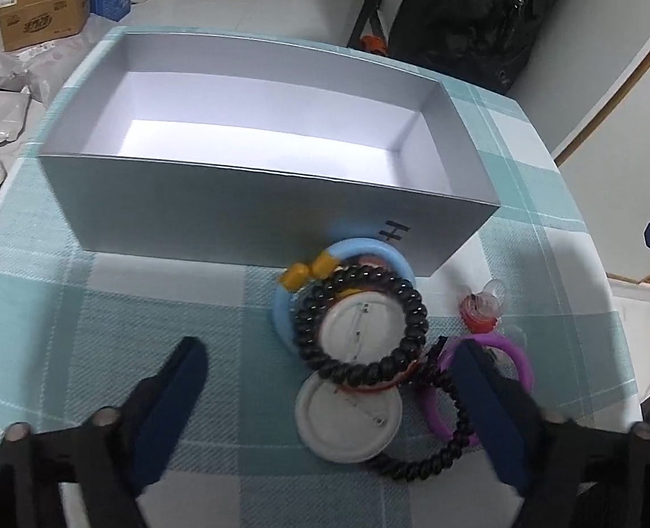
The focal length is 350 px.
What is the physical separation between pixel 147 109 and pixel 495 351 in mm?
243

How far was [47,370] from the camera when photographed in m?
0.109

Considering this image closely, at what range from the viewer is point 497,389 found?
80 mm

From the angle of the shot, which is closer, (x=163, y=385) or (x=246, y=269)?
(x=163, y=385)

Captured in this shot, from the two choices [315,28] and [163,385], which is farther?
[315,28]

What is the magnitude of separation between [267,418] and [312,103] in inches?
6.53

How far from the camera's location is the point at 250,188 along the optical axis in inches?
4.47

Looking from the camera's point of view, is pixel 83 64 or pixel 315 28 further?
pixel 315 28

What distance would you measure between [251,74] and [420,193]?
117 mm

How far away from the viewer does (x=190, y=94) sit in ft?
0.569

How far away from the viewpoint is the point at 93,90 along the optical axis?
0.118m

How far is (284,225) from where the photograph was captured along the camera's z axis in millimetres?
133

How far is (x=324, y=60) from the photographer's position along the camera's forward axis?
165mm

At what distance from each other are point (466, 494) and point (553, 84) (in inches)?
19.78

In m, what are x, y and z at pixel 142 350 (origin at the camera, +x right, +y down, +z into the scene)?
(-0.075, 0.036, 0.127)

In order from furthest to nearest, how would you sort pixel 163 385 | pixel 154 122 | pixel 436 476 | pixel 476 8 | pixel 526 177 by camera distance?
1. pixel 476 8
2. pixel 526 177
3. pixel 154 122
4. pixel 436 476
5. pixel 163 385

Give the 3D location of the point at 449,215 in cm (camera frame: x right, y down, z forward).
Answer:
(5.0, -1.9, 13.6)

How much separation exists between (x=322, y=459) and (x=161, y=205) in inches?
4.55

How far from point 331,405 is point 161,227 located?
9.6 centimetres

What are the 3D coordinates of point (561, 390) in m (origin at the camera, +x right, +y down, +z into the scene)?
(0.143, 0.078, 0.169)

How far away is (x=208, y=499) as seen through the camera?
0.350 feet

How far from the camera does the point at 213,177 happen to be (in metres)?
0.107

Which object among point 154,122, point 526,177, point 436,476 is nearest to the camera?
point 436,476
